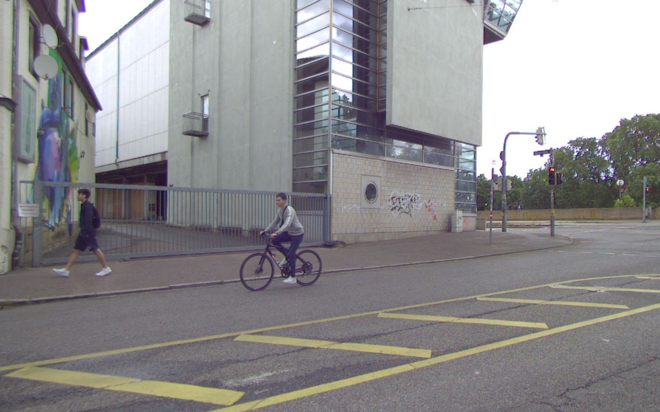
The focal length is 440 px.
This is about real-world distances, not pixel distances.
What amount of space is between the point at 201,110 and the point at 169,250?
43.0 ft

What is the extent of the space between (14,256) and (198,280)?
4.69 meters

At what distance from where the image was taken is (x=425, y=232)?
68.3ft

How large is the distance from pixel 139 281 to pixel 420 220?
15600 mm

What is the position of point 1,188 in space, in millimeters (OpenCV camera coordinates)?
(-7153, -363, 9621)

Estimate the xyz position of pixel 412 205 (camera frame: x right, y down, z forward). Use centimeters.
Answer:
(406, -2, 2160)

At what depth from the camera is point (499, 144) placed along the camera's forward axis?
2621 cm

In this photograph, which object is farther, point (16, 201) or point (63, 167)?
point (63, 167)

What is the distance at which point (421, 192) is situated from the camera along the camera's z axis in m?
22.1

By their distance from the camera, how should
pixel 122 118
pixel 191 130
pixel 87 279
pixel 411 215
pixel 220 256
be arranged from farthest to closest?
1. pixel 122 118
2. pixel 191 130
3. pixel 411 215
4. pixel 220 256
5. pixel 87 279

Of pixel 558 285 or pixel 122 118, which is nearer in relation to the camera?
pixel 558 285

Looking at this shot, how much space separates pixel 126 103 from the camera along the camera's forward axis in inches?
1448

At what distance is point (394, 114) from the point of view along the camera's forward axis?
739 inches

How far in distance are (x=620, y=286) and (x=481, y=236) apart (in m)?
11.2

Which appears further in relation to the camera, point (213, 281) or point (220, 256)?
point (220, 256)

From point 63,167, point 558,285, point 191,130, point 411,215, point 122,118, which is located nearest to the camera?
point 558,285

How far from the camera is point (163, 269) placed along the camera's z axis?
10230 millimetres

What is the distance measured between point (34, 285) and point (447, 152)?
66.0 feet

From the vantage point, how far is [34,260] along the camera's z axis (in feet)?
34.3

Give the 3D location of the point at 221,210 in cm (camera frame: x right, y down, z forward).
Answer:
(-561, 24, 2296)

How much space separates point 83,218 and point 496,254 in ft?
37.0

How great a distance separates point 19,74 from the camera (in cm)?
1043

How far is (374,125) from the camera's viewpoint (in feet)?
64.4
